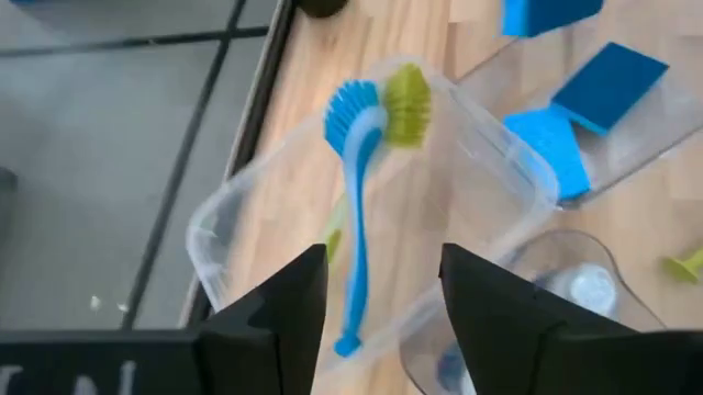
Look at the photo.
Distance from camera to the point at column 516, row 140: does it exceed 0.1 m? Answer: Yes.
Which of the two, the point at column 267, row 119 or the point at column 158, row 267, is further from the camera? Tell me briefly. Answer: Probably the point at column 158, row 267.
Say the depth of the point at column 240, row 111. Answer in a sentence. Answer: I'd say 1.72 m.
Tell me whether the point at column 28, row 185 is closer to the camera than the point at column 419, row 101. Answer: No.
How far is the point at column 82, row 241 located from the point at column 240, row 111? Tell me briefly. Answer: About 1.01 m.
